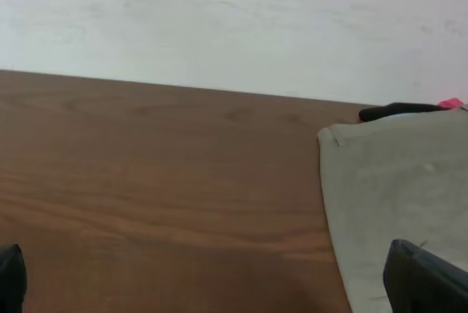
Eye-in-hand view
From the jaws, how far left or right is the grey garment at (444, 180)?

Right by 0.268 m.

Would the grey garment at (444, 180) remain out ahead of the end effector after it moves 0.57 m forward? Return a boolean.

False

